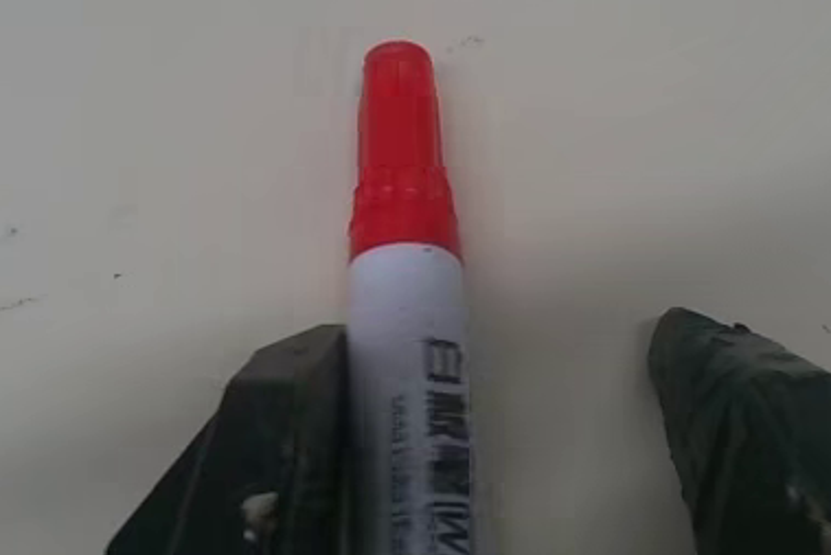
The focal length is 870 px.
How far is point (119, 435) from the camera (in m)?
0.104
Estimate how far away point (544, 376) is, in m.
0.104
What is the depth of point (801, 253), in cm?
11.3
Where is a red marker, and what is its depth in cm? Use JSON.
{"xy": [419, 472], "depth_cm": 9.0}
